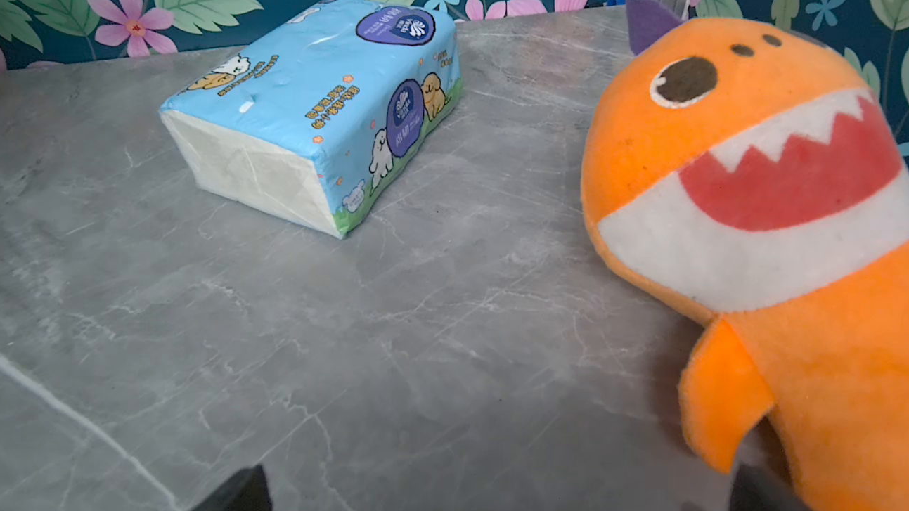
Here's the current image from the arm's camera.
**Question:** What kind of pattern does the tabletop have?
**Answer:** Marble-like veining

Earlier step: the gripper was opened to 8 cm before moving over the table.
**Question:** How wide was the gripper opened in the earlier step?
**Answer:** 8 cm

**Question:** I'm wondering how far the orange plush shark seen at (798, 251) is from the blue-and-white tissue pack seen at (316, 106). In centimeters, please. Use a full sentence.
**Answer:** The estimated distance from the orange plush shark seen at (798, 251) to the blue-and-white tissue pack seen at (316, 106) is 20.0 centimetres.

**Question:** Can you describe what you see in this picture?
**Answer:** An orange plush shark and a blue pack of tissues sit on a grey marbled surface in front of a floral backdrop.

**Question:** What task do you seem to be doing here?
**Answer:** Possibly tabletop pick-up; it's unclear

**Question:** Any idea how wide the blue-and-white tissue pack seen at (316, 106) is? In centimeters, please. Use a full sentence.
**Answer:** To fit around the blue-and-white tissue pack seen at (316, 106), the fingers should spread 10.6 centimetres.

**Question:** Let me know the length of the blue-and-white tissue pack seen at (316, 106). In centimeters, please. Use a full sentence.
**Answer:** The actual length of the blue-and-white tissue pack seen at (316, 106) is close to 15.7 centimetres.

